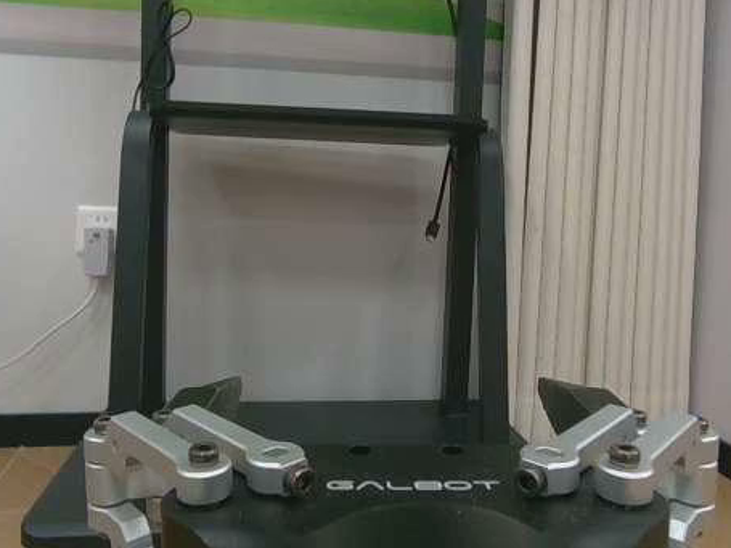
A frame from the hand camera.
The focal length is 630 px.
**Question:** Give me the range from the camera to point x=39, y=114. I need it in mm. Roughly is fine. Reply in plain English.
**Answer:** The estimated depth of point x=39, y=114 from the camera is 1073 millimeters.

**Question:** Depth reading at point x=182, y=23 in mm? Roughly is fine. Reply in plain English.
**Answer:** The camera sees point x=182, y=23 at a depth of 1096 millimeters.

**Question:** Depth of point x=688, y=229 from the viewer in mm? Roughly is fine. Reply in plain English.
**Answer:** The distance between the lens and point x=688, y=229 is 1166 millimeters.

**Question:** Less than 2000 millimeters from the camera: is that where point x=74, y=140 is? Answer yes or no.
**Answer:** yes

**Question:** Estimate the camera's range to point x=662, y=74. I need it in mm. Roughly is fine. Reply in plain English.
**Answer:** The camera's distance to point x=662, y=74 comes out to 1119 millimeters.

**Question:** distance from camera to point x=722, y=304 in mm? Roughly is fine. Reply in plain English.
**Answer:** From the viewpoint of this photo, point x=722, y=304 is 1144 millimeters away.

**Question:** Guess how far point x=211, y=212 is from the lens. I need it in mm. Roughly is fine. Reply in plain English.
**Answer:** In camera coordinates, point x=211, y=212 has a depth of 1151 millimeters.

